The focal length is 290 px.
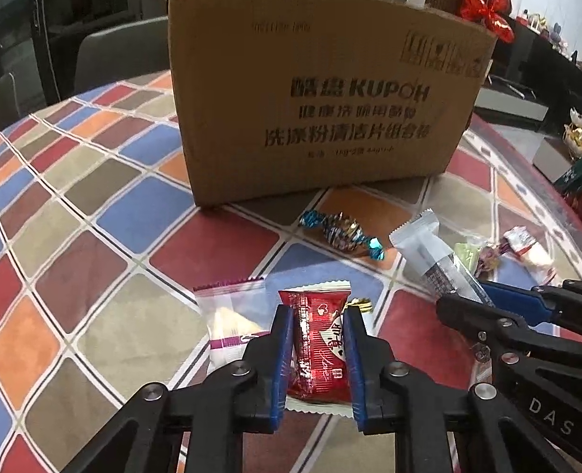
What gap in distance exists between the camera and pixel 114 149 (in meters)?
0.270

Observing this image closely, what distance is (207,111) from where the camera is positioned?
151 mm

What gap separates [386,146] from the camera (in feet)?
0.681

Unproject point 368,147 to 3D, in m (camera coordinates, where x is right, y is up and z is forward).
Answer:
(0.057, 0.066, 0.205)

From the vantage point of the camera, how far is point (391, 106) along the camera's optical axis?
0.586 feet

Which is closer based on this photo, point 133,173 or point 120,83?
point 133,173

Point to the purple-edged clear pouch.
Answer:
[232,320]

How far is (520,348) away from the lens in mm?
84

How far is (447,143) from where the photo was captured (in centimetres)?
21.9

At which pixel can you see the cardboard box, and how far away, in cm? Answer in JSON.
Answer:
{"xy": [321, 108], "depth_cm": 17.0}

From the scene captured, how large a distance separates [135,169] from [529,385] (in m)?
0.313

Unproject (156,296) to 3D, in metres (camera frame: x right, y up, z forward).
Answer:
(-0.084, -0.036, 0.164)

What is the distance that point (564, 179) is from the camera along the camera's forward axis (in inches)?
15.27

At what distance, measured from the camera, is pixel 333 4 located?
11.7cm

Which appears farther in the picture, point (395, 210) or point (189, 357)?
point (395, 210)

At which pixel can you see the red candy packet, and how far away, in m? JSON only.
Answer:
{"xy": [319, 341], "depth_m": 0.113}

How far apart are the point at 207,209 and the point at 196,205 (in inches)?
0.43

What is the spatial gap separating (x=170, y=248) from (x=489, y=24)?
2.709m

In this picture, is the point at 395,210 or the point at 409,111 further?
the point at 395,210

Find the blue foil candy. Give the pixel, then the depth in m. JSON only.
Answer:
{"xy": [341, 231], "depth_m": 0.185}

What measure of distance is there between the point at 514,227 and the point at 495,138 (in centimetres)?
19.8
